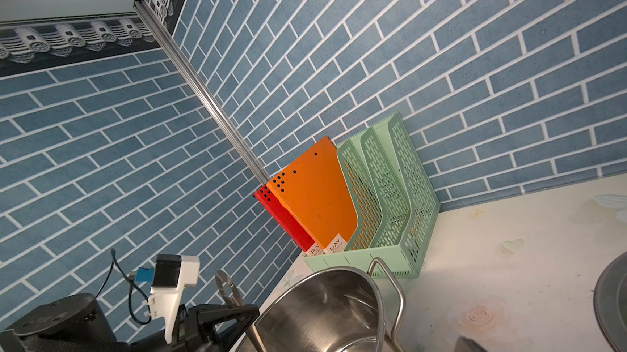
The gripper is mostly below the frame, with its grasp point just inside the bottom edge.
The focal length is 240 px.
how far sideways is the steel pot at x=321, y=328 from the tool tip
Use centimeters. A rough figure will do. Answer in a sentence. -> The lateral shift required before the jaws line up with the steel pot at x=321, y=328 is 2 centimeters to the left.
What is the remaining forward travel for the fingers to reach the steel pot at x=321, y=328 (centimeters)? A rough figure will do. Answer in a sentence. -> Measured along the approach axis, the fingertips are short of the steel pot at x=321, y=328 by 26 centimeters.
